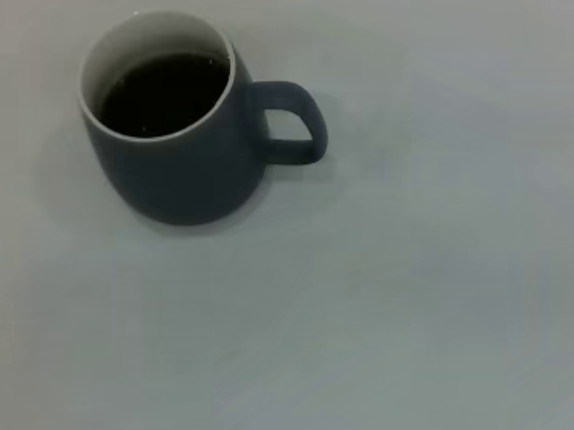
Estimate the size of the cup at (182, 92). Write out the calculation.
True span ≈ 11.7 cm
Edges: (136, 15), (247, 199)
Span in pixels = √((247 - 136)² + (199 - 15)²) = 215 px
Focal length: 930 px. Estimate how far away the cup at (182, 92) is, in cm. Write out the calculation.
Distance = focal length · true span / span in pixels = 930 · 11.7 / 215 = 50.6 cm
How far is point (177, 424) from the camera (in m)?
0.487
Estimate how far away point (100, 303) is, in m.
0.519
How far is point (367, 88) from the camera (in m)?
0.561
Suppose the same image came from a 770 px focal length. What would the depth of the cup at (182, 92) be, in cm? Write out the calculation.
Distance = focal length · true span / span in pixels = 770 · 11.7 / 215 = 41.9 cm
